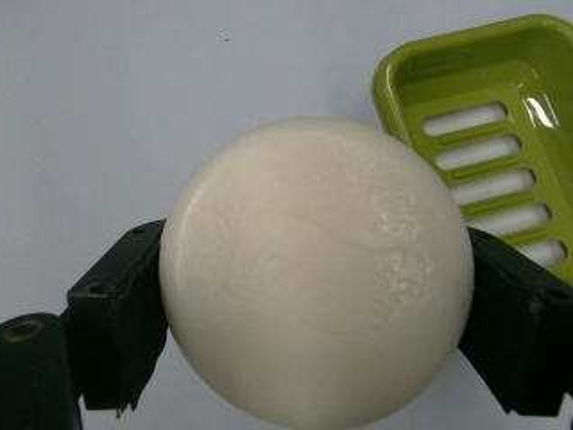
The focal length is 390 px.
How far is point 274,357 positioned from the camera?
0.07m

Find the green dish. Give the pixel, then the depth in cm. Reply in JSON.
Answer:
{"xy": [550, 79], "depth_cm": 18.0}

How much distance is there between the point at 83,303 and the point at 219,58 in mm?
168

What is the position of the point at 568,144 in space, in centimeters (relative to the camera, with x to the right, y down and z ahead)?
(12.6, -3.2, 17.9)

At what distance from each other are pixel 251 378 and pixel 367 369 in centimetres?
2.2

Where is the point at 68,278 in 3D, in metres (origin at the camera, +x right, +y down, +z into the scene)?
(-0.099, 0.029, 0.172)

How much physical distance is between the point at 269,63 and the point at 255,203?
0.485ft

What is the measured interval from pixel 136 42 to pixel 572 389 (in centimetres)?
22.1

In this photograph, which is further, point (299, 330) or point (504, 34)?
point (504, 34)

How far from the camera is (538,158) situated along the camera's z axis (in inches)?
7.26

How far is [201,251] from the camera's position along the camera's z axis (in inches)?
2.92

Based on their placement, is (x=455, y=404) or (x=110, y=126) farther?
(x=110, y=126)

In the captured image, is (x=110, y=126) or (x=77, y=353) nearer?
(x=77, y=353)

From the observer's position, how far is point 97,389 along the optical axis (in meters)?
0.07

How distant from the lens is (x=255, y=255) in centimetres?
7.3

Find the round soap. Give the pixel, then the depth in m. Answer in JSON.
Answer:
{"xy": [314, 269], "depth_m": 0.073}

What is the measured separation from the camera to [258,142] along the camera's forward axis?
7.9 cm

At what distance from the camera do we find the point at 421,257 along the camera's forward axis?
0.244 ft

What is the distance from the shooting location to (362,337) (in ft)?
0.24
